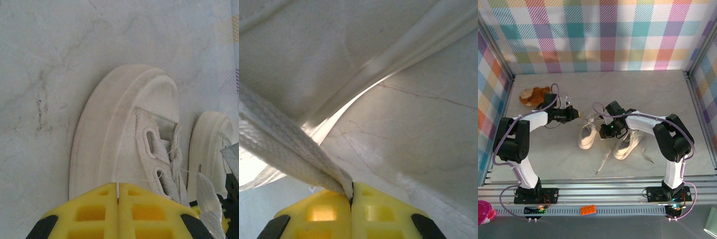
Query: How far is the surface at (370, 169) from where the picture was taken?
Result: 0.116 m
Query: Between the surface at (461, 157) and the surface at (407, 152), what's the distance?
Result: 0.025 m
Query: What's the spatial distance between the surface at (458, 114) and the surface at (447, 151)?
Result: 0.018 m
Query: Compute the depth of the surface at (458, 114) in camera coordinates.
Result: 0.089 m
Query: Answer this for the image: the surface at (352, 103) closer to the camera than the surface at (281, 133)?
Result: Nope
